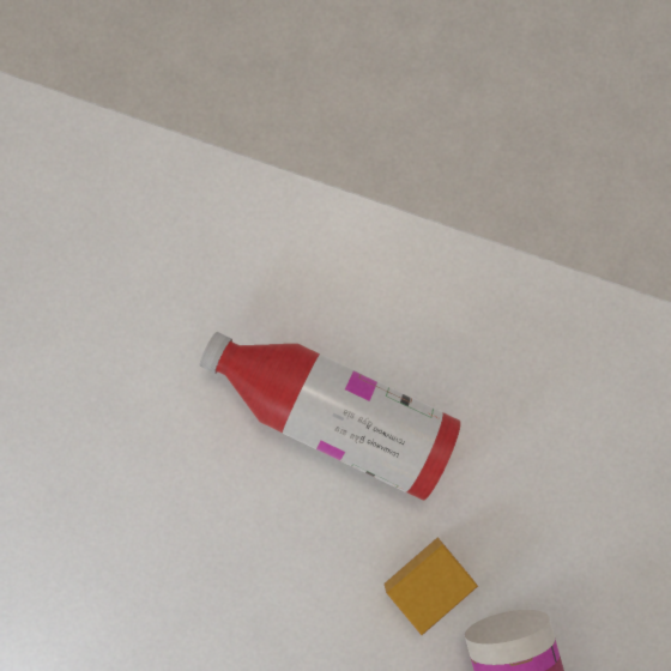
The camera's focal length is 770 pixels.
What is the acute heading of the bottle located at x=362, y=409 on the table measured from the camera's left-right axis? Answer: 25°
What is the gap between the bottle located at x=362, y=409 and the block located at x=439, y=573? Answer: 3.7 cm
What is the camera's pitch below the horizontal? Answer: 85°
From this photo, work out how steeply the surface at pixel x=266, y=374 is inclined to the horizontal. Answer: 28°
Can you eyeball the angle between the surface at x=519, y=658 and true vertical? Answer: 87°
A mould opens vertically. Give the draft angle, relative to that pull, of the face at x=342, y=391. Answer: 64°
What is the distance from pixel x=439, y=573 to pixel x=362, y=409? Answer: 14.2 cm
